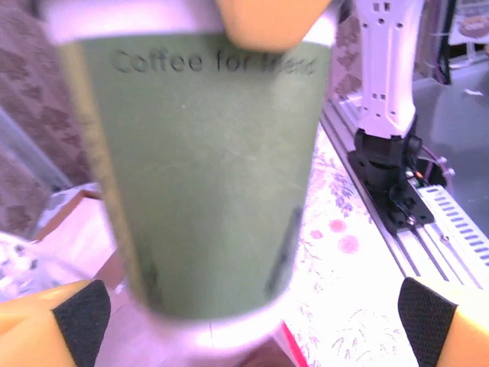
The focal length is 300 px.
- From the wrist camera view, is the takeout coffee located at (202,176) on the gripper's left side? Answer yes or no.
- yes
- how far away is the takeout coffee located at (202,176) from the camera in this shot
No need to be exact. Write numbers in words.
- three inches
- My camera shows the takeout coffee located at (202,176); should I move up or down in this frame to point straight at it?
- up
